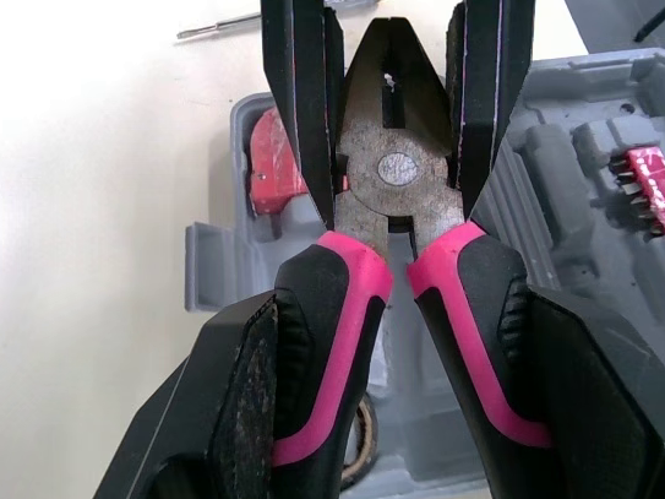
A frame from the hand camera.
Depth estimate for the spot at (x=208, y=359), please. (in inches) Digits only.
2.7
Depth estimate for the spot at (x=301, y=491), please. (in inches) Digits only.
2.9
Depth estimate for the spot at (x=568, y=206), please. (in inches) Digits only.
8.4
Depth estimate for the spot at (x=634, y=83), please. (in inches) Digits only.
9.7
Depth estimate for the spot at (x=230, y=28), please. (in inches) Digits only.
11.9
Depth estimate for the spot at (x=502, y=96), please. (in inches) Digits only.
3.9
